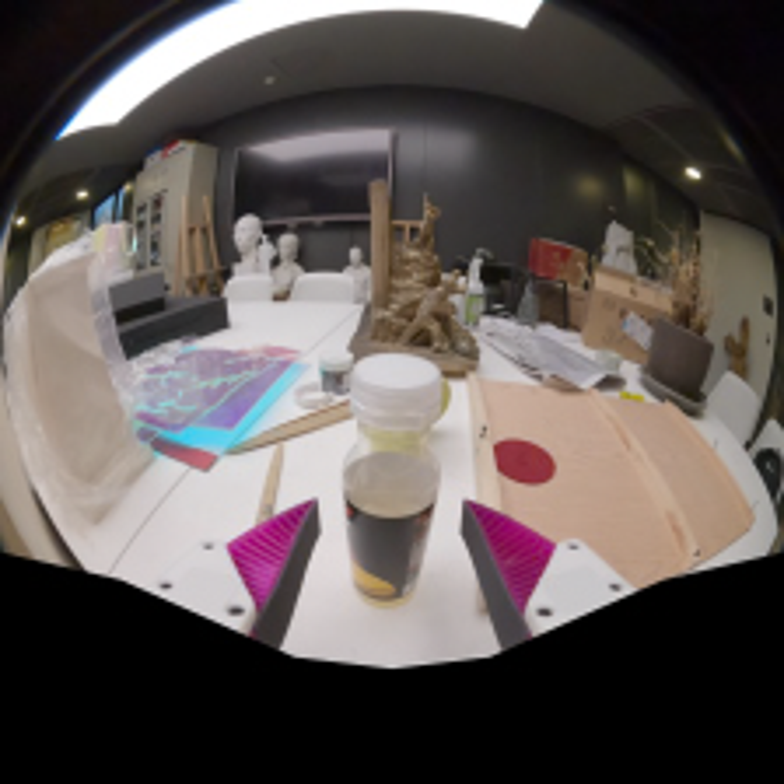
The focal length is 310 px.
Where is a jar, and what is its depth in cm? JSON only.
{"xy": [390, 474], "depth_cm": 13.5}
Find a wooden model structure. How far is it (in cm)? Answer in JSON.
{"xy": [411, 313], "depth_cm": 66.0}
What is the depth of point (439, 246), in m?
2.325
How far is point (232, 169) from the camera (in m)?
2.072
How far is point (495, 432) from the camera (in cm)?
42.5
